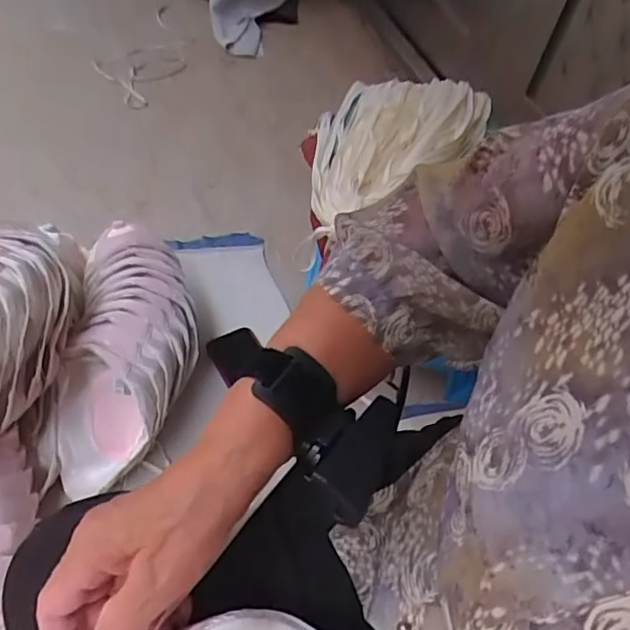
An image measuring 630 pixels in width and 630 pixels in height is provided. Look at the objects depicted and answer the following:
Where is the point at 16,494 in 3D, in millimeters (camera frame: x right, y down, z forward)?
(-358, 216, 695)

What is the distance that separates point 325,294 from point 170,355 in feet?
1.69

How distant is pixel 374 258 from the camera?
12.49 inches

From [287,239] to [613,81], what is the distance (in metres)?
0.64

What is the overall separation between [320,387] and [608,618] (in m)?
0.16

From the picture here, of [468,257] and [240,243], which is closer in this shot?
[468,257]

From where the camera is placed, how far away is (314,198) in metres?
0.73

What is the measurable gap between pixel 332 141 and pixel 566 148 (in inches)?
22.09

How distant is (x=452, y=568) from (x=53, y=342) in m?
0.59

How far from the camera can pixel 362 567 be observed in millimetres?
364

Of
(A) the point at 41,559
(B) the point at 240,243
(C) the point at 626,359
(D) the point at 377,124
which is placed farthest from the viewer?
(B) the point at 240,243

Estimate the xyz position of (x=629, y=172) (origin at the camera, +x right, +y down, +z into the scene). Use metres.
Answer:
(0.124, -0.056, 0.228)

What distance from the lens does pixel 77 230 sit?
1.20m

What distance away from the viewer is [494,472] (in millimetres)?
245

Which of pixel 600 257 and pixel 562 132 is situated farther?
pixel 562 132

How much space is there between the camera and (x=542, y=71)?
1.10 meters

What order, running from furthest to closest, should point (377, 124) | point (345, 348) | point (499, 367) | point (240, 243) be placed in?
point (240, 243) > point (377, 124) > point (345, 348) > point (499, 367)

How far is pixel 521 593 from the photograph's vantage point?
21.2cm

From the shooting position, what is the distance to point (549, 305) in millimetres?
258

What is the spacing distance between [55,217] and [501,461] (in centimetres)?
115.0

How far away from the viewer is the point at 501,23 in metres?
1.14

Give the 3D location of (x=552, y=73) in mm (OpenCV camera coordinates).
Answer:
(439, -446, 1071)

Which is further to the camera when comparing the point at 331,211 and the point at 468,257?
the point at 331,211
